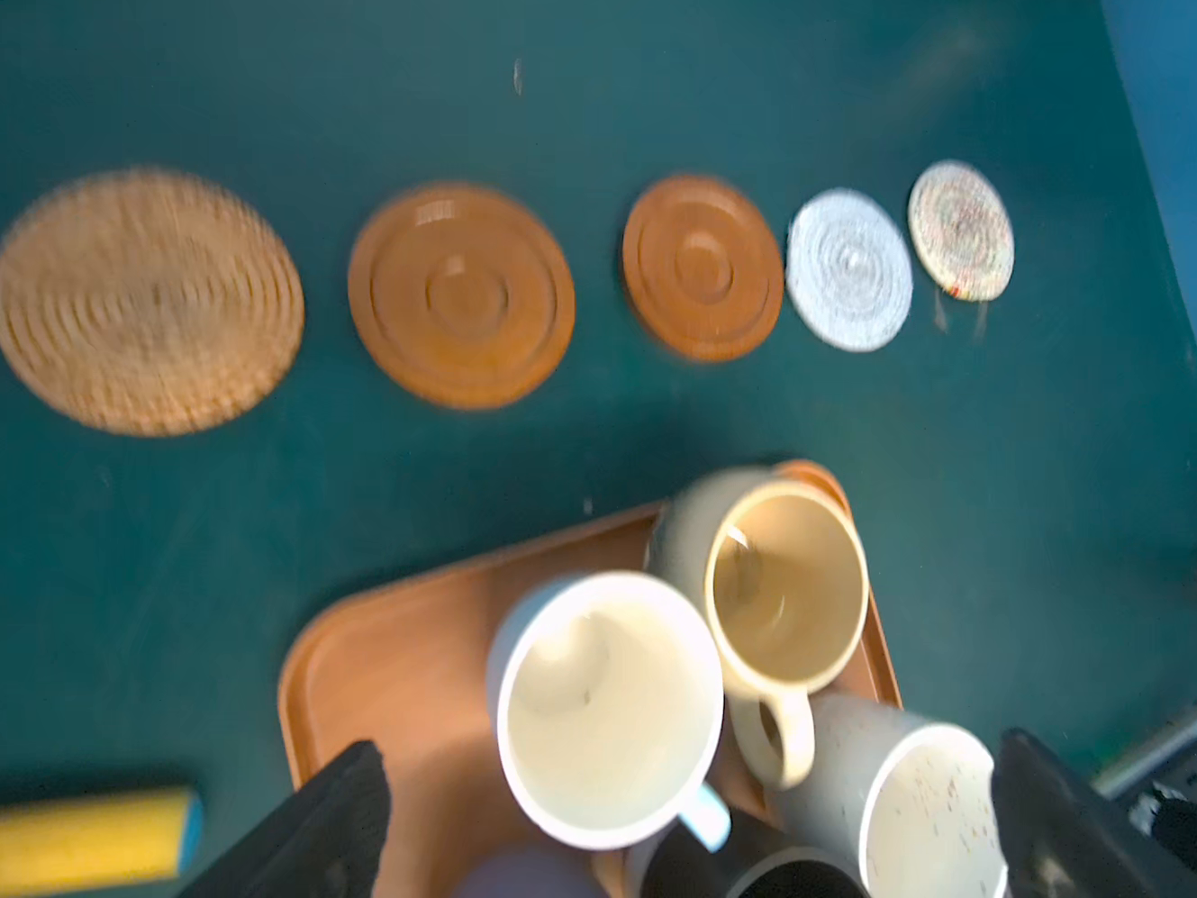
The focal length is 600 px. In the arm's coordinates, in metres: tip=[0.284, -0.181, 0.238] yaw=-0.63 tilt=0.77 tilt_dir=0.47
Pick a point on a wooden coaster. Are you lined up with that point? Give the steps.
Wooden coaster: at (143, 276)
Going straight down, the gripper lands at: (530, 644)
Offset right in the picture ≈ -0.151 m
Offset up in the picture ≈ 0.136 m
Picture right, in the arm's axes = (cos(yaw), sin(yaw)) = (cos(-0.63), sin(-0.63)) = (0.808, -0.589)
Picture up, in the arm's axes = (-sin(yaw), cos(yaw)) = (0.589, 0.808)
Move = offset right × picture right + offset up × picture up = -0.151 × (0.808, -0.589) + 0.136 × (0.589, 0.808) = (-0.042, 0.199) m
Goal = tip + move = (0.284, -0.181) + (-0.042, 0.199) = (0.242, 0.018) m
Length of the move = √((-0.042)² + 0.199²) = 0.203 m
Lined up (within 0.02 m)? 0.203 ≥ 0.02, so no
